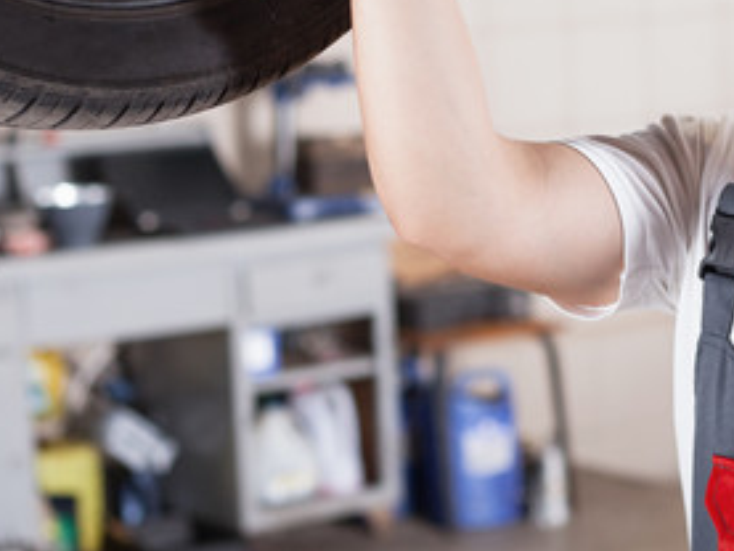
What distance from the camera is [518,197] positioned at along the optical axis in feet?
5.47

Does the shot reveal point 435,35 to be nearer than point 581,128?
Yes

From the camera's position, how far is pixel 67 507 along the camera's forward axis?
5506mm

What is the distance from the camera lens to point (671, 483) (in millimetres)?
6232

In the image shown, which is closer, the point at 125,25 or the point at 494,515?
the point at 125,25

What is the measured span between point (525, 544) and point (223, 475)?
814 millimetres

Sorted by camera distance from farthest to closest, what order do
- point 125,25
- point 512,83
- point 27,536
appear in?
point 512,83
point 27,536
point 125,25

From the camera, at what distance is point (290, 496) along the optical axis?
547 cm

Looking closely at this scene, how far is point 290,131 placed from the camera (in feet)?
18.8

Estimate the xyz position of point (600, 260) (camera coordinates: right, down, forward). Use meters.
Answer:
(0.20, -0.01, 1.76)

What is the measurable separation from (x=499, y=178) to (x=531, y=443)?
473 centimetres

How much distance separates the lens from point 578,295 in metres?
1.80

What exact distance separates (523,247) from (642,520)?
409 cm

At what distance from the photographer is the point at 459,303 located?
225 inches

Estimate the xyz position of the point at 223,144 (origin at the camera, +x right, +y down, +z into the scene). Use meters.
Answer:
(-0.40, -0.37, 5.85)

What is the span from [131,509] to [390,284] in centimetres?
90

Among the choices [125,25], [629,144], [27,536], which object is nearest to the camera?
[125,25]

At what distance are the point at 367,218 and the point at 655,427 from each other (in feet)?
5.33

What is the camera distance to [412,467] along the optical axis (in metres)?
5.90

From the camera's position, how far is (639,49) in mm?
6539

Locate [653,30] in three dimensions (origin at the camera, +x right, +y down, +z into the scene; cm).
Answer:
(91, -78, 656)

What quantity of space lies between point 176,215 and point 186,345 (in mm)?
391
